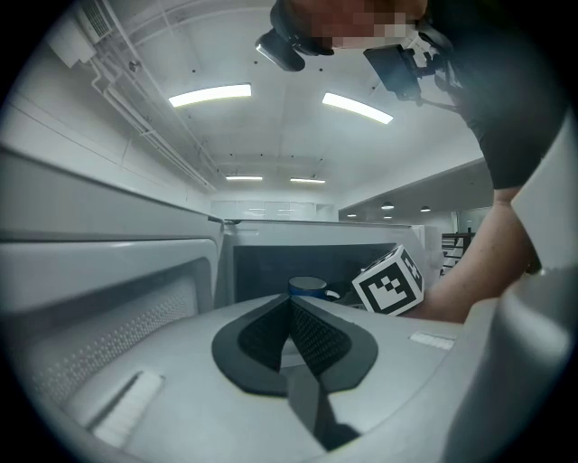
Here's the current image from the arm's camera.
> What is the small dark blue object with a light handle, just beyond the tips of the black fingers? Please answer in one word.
Mug
> What's the distance from my viewpoint to the marker cube at (388, 281)?
Around 0.13 metres.
> At what distance from the camera does the spot at (361, 155) appear?
Around 4.21 metres.
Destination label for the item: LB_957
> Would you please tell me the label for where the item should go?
It's LB_957.
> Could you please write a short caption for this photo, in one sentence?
A fisheye view from a gripper inside a pale, box-like compartment, with a person leaning in from the right.
> quick q: the spot at (315, 137) under 1.5 metres from the cam?
No.
> What's the z-distance of the spot at (199, 202) from the camera?
Around 4.75 metres.
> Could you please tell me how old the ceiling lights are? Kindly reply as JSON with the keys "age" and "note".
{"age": null, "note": "The age of the ceiling lights can't be told from the photo."}
